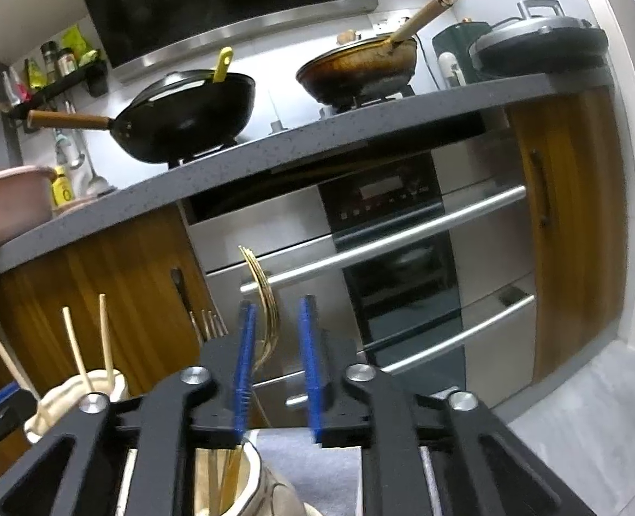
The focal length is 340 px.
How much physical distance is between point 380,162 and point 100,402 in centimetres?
50.2

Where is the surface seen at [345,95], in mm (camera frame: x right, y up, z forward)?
(73, 372, 715)

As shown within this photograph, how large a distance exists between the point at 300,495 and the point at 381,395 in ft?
0.728

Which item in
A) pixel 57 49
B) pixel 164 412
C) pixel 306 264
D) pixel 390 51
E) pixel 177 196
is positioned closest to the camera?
pixel 164 412

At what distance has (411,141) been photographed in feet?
1.678

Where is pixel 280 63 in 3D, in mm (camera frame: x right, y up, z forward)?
(-105, 619, 941)

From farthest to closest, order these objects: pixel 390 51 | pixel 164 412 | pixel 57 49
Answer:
pixel 57 49, pixel 390 51, pixel 164 412

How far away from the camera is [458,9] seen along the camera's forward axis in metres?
0.934

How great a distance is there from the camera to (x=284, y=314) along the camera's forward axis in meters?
0.517

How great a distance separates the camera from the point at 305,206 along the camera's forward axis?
485 mm

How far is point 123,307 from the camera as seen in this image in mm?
473

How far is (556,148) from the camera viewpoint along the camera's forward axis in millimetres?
537

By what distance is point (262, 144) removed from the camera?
42.7cm

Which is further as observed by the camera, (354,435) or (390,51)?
(390,51)

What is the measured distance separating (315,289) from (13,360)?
2.068 feet

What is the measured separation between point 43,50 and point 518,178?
1380 mm

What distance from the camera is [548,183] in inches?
21.51

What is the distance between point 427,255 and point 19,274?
717mm

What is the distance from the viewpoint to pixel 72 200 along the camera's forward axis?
0.843m

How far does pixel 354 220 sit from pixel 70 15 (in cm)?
116.0

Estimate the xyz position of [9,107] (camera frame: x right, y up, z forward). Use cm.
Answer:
(-103.2, 49.0, 68.5)

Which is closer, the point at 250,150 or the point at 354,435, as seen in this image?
the point at 354,435
